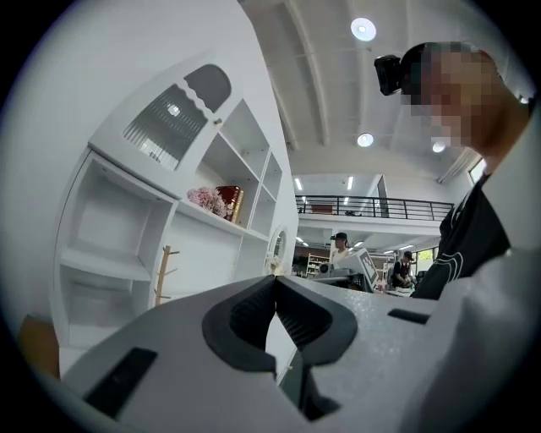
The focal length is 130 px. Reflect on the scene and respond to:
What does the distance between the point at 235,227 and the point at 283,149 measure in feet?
5.268

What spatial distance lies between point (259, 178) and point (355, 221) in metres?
4.246

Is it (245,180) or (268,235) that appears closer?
(245,180)

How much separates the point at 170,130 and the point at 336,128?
5721mm

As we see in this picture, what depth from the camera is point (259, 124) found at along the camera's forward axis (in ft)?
2.341

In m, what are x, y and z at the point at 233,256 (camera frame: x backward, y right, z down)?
(-0.916, -0.299, 0.324)

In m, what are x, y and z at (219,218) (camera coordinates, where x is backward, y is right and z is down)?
(-0.497, -0.219, 0.019)

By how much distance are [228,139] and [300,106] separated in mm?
4722

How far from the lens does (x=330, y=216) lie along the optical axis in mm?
4234

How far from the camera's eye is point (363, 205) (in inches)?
172.97

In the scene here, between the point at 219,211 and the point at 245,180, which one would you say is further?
the point at 245,180

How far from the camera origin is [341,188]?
5891 mm

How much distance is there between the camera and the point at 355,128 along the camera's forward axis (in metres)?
3.848

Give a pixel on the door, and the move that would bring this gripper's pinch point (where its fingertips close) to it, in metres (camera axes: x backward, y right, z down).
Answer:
(173, 119), offset (-0.164, -0.309, -0.339)

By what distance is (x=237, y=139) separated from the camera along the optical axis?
0.837m

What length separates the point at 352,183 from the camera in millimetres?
5473

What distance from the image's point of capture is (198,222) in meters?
0.638

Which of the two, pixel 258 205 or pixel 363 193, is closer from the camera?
pixel 258 205
